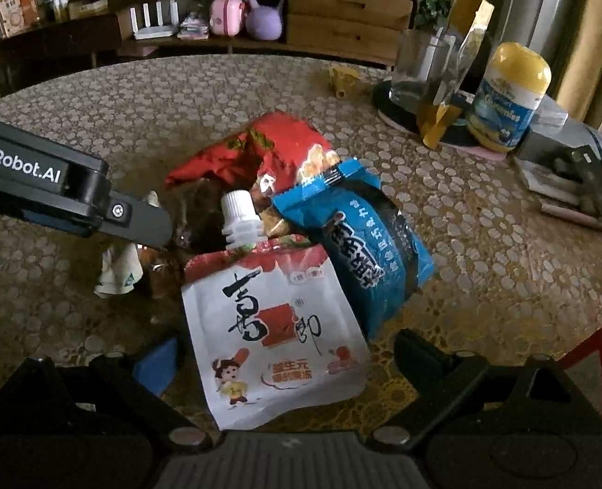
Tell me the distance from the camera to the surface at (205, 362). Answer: 5.0 inches
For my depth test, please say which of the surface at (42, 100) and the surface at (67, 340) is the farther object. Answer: The surface at (42, 100)
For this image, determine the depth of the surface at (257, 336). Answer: 5.4 inches
